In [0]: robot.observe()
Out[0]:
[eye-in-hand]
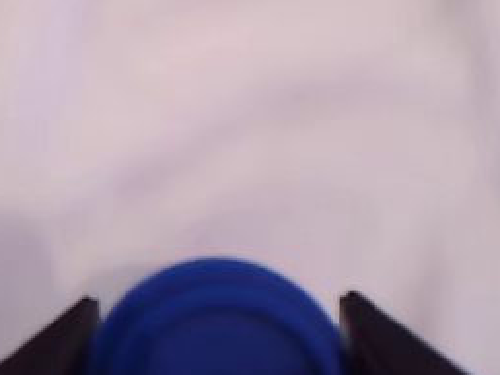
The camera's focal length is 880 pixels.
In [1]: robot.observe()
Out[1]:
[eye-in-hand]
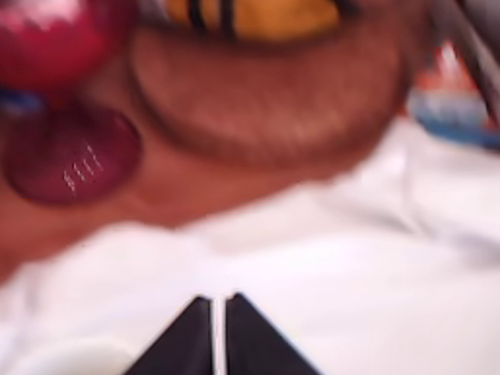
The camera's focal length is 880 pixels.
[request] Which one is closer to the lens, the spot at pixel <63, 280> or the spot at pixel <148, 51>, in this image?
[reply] Pretty sure it's the spot at pixel <63, 280>.
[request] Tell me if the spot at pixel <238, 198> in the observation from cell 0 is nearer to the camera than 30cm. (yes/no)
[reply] yes
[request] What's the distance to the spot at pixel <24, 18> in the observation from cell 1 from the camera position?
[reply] Somewhere near 45.4cm.
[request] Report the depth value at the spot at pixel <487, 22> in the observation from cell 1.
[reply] About 56.1cm from the camera.
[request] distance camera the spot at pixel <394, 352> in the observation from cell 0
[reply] Somewhere near 11.2cm.
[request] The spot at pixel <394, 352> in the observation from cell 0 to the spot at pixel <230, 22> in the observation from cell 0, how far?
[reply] I get 9.4cm.
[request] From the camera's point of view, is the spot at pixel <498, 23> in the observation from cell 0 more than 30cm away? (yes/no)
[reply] no
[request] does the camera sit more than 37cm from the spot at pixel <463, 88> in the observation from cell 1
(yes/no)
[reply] yes
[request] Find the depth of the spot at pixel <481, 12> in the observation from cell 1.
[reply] Somewhere near 56.4cm.
